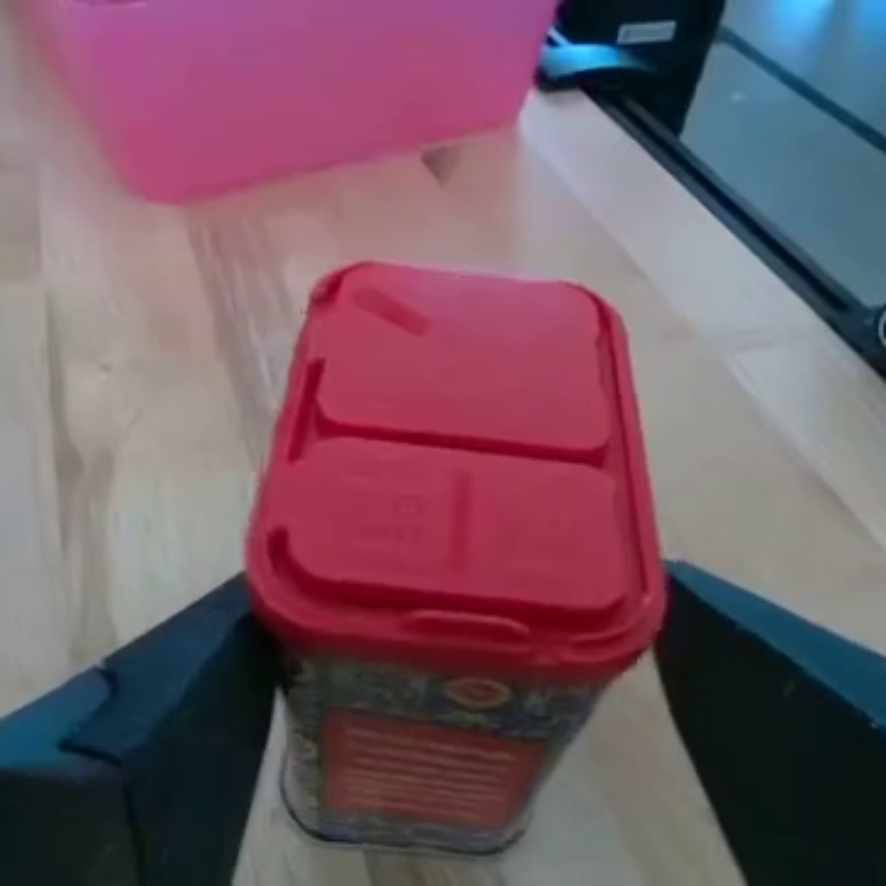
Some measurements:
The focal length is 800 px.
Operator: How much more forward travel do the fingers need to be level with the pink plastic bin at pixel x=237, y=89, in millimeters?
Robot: Around 179 mm to go.
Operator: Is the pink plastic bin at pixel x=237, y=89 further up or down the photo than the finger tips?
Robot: In the photo, the pink plastic bin at pixel x=237, y=89 appears further up.
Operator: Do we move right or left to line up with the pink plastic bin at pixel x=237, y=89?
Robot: Left.
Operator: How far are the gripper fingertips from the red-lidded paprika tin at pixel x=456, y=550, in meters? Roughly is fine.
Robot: It measures 0.03 m.
